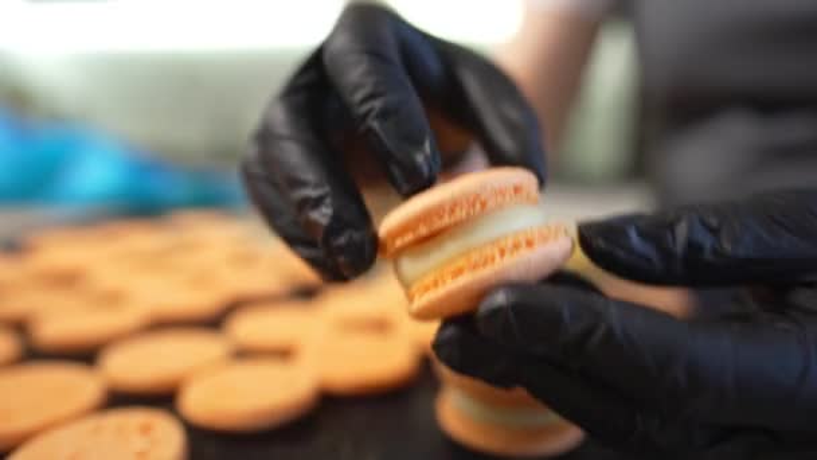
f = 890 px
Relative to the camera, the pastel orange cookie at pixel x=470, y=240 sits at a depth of 10 in.
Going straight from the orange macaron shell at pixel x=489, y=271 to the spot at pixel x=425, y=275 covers 1 in.
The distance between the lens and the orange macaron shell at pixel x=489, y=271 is 9 in.
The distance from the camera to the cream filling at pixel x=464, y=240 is 10 in.
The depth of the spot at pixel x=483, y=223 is 10 in.
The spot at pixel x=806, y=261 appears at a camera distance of 10 in.
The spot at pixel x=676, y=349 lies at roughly 9 in from the camera.
